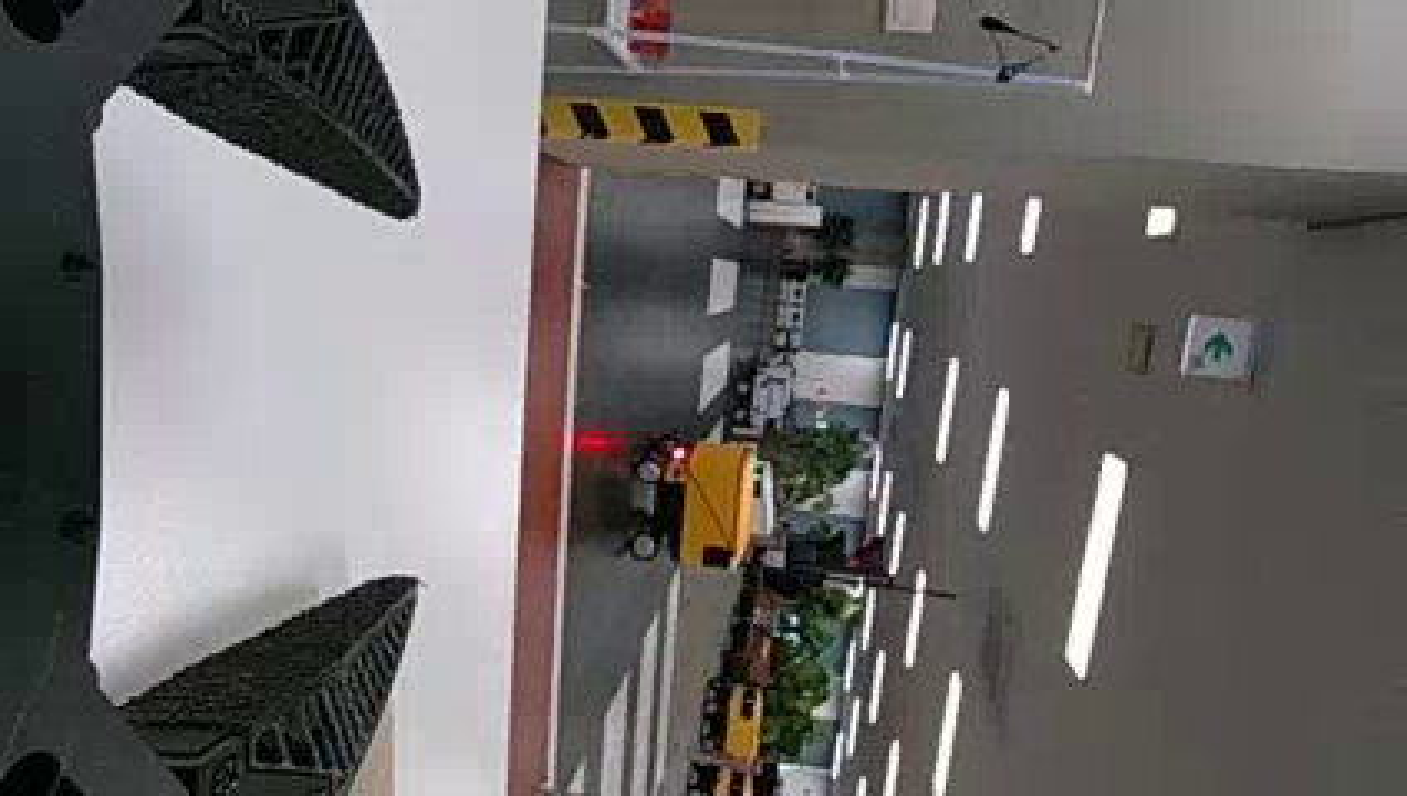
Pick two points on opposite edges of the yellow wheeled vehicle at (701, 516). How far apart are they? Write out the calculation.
True size ≈ 77.8 cm
Opposite edges: (697, 567), (708, 441)
Size in pixels = √((708 − 697)² + (567 − 441)²) = 126 px
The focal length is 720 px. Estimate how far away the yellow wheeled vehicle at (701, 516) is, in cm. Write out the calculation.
Depth = focal length × true size ÷ size in pixels = 720 × 77.8 ÷ 126 = 444.6 cm
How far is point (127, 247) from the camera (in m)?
0.219
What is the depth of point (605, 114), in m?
2.028
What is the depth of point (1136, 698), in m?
3.315
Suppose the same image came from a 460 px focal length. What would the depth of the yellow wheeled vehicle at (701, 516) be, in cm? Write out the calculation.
Depth = focal length × true size ÷ size in pixels = 460 × 77.8 ÷ 126 = 284.0 cm
